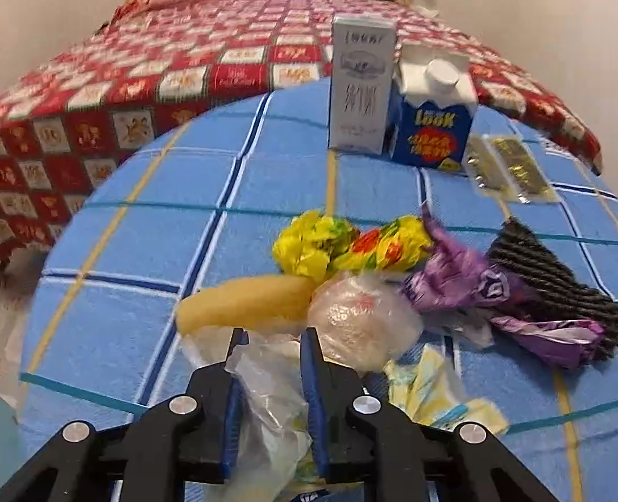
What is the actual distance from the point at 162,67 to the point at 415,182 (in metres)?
0.55

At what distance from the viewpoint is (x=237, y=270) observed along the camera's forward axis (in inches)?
8.51

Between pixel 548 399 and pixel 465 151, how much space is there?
0.26 m

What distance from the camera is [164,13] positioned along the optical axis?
51.88 inches

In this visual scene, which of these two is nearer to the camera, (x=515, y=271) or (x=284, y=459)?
(x=284, y=459)

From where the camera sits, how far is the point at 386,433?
6.7 centimetres

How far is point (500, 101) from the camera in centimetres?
51.2

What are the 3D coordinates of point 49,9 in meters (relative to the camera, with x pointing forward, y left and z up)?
(1.494, 1.756, 1.721)

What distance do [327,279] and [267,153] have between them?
173 mm

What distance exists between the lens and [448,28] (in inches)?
41.82

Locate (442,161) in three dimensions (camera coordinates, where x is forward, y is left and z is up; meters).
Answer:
(0.314, -0.130, 0.085)

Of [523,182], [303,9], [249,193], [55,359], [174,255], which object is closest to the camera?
[55,359]

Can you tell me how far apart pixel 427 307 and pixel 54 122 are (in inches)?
27.43

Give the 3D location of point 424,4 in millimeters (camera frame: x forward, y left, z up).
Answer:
(1935, -864, 1722)

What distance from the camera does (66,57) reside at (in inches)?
32.63

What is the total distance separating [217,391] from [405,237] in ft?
0.52

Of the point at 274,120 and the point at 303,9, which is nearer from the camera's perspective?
the point at 274,120

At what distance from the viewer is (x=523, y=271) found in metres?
0.19

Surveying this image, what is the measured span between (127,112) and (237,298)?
0.52 m

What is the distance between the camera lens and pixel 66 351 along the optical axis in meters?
0.16

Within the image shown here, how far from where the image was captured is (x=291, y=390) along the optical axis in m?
0.09

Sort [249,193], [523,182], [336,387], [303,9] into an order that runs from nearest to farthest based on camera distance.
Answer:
[336,387] → [249,193] → [523,182] → [303,9]
